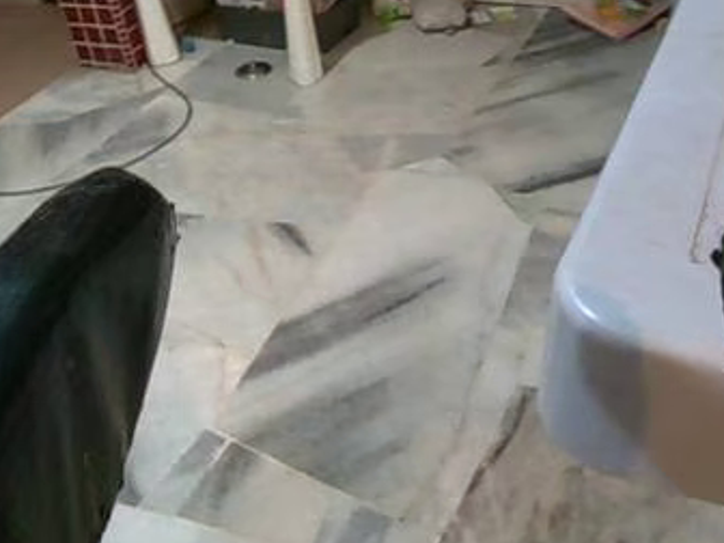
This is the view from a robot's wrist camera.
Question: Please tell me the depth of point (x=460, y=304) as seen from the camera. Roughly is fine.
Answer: Around 1.3 m.

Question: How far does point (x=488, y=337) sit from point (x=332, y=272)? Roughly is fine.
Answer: The distance is about 0.3 m.

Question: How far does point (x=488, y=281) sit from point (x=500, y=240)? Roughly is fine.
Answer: Just about 0.1 m.

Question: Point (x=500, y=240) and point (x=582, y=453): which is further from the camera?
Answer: Point (x=500, y=240), I'd say.

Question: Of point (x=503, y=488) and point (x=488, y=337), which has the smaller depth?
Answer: Point (x=503, y=488) is in front.

